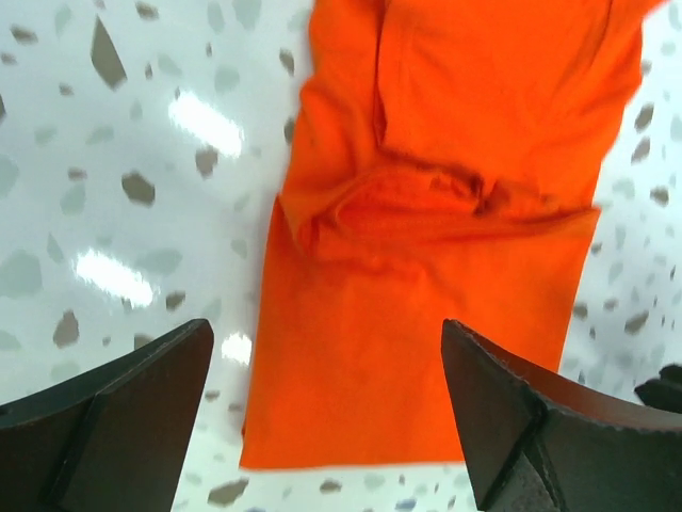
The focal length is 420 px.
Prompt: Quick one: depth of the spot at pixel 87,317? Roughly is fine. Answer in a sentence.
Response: The spot at pixel 87,317 appears at a camera distance of 23 cm.

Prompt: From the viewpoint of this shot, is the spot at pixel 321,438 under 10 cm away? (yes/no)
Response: no

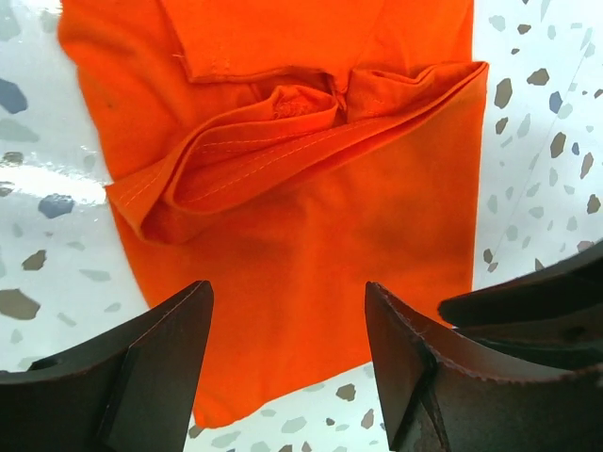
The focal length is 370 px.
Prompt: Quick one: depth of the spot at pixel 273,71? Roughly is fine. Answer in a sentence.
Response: The spot at pixel 273,71 appears at a camera distance of 17 cm.

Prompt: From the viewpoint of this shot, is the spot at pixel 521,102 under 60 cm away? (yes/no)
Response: yes

